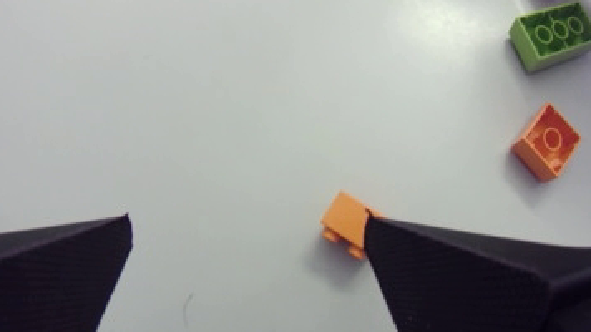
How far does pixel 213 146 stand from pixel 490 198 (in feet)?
0.560

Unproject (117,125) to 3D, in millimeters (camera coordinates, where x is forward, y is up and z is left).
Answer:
(246, 27, 127)

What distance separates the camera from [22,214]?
0.806 feet

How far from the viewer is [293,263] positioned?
20.9cm

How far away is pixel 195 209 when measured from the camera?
0.735ft

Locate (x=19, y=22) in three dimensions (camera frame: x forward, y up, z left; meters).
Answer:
(0.298, 0.147, 0.290)

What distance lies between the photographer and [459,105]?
0.694ft

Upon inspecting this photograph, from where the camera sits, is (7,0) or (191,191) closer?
(191,191)

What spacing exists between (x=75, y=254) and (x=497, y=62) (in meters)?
0.243

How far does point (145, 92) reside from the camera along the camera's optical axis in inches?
9.77

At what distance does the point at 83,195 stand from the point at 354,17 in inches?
8.87

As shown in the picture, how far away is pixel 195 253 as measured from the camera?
219 mm

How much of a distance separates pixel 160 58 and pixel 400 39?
0.168 meters

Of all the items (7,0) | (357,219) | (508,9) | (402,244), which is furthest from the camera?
(7,0)

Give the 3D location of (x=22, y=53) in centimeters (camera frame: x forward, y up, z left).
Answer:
(28.5, 10.5, 26.4)

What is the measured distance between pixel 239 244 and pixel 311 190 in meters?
0.052

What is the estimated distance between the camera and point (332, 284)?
0.666 feet

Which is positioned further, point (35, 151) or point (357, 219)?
point (35, 151)

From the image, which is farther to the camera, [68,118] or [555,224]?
[68,118]

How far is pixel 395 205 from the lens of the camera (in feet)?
0.677

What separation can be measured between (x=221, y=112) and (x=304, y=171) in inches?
2.61

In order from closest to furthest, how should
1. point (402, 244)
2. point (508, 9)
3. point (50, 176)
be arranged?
point (402, 244)
point (508, 9)
point (50, 176)

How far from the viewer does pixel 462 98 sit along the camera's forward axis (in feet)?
0.696
